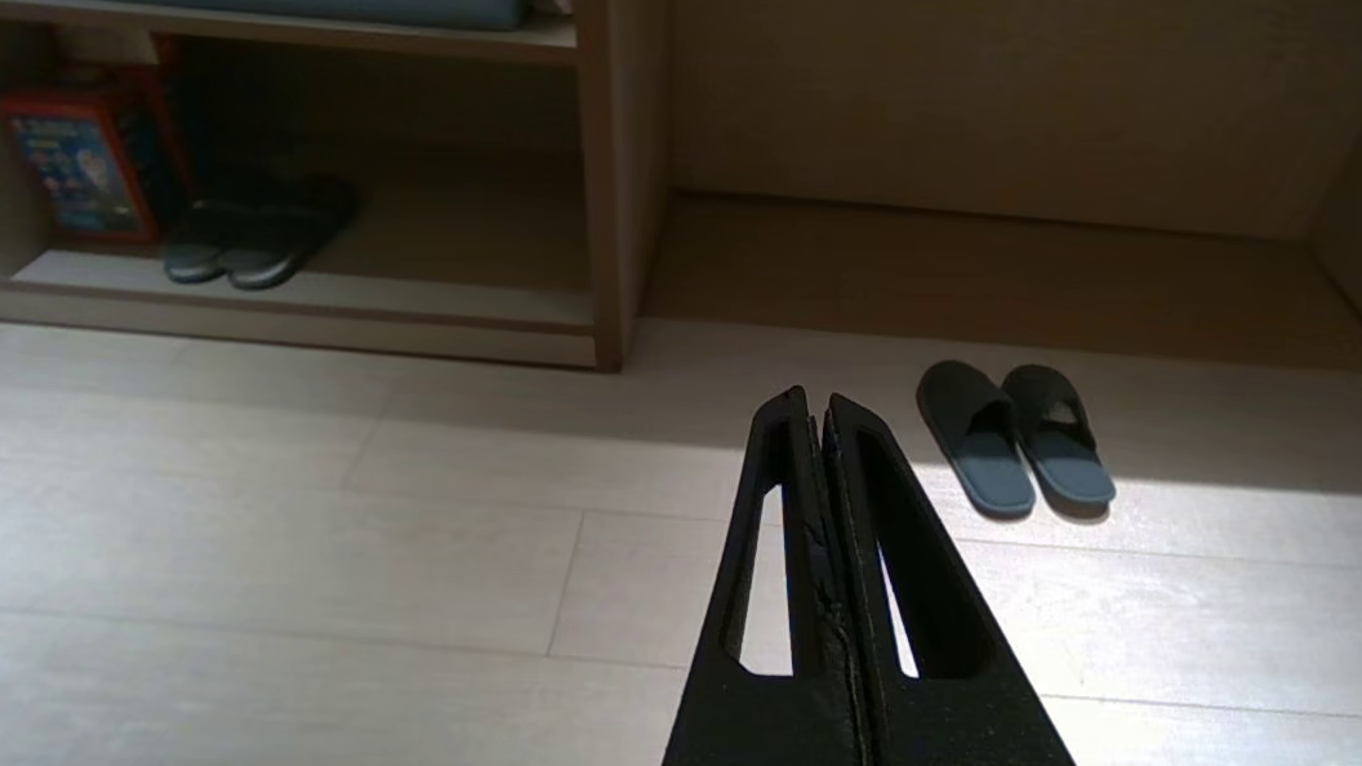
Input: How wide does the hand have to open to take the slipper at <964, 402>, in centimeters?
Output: roughly 10.2 cm
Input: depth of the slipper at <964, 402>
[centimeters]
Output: roughly 107.9 cm
